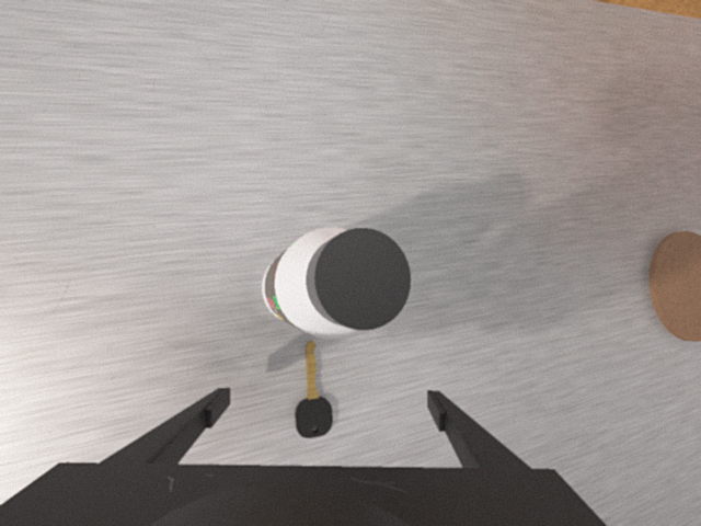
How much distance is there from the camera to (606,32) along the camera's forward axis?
1.005ft

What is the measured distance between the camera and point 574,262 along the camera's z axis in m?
0.271

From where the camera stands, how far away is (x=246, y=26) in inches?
8.12

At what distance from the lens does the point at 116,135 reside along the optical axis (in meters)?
0.180

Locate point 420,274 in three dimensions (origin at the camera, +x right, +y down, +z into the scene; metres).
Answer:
(0.045, 0.007, 0.228)

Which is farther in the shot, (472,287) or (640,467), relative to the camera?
(640,467)

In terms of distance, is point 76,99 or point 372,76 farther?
point 372,76

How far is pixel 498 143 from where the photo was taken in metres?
0.258

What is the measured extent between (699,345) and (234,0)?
1.468 feet

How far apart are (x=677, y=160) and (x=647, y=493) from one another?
0.285 meters

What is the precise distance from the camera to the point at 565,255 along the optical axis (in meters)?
0.269

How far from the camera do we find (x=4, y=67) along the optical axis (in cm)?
16.8

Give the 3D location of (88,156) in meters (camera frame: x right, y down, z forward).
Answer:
(-0.130, -0.053, 0.175)

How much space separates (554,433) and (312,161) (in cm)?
25.1

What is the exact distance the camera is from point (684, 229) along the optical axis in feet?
1.037

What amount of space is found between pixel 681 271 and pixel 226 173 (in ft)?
1.230
